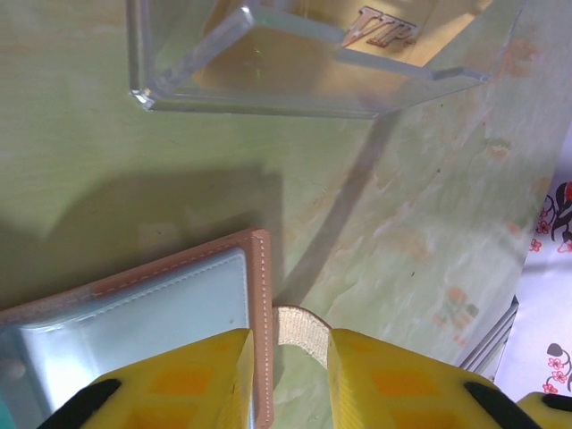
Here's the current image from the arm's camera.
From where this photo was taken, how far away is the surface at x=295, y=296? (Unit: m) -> Maybe 0.160 m.
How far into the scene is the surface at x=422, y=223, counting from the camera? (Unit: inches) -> It's about 8.9 in away.
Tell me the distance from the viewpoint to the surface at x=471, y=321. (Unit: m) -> 0.398 m, roughly.
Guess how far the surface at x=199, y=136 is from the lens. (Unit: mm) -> 104 mm or so.
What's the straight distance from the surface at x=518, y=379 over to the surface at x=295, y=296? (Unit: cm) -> Approximately 64.1 cm.
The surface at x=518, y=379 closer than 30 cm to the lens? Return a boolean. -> False
